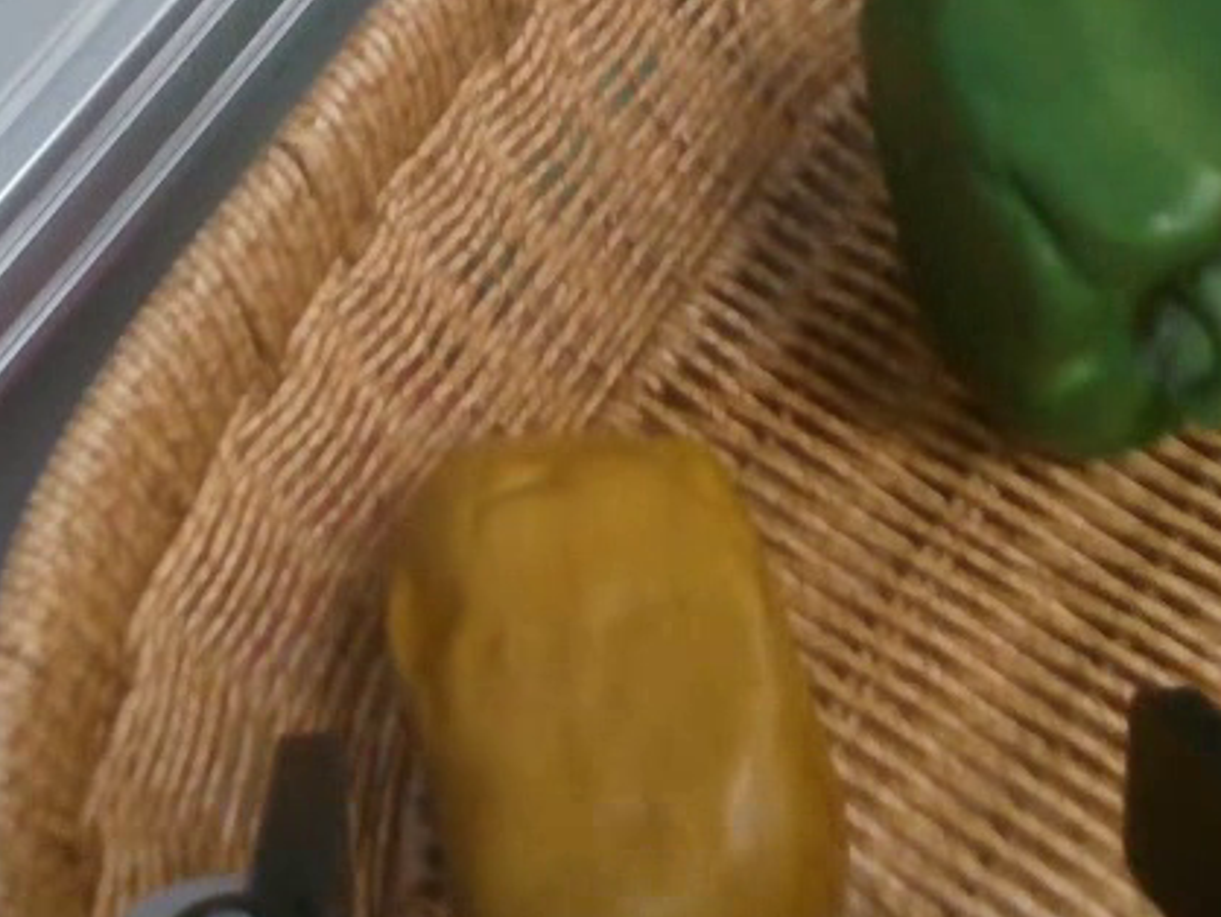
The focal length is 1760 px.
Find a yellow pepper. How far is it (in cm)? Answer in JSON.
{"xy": [635, 795], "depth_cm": 23.2}
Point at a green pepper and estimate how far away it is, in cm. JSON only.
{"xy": [1102, 24], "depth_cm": 25.1}
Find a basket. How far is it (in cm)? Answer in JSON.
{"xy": [571, 197], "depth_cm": 30.2}
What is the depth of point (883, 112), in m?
0.27
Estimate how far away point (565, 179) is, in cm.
30.1
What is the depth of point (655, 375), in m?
0.30
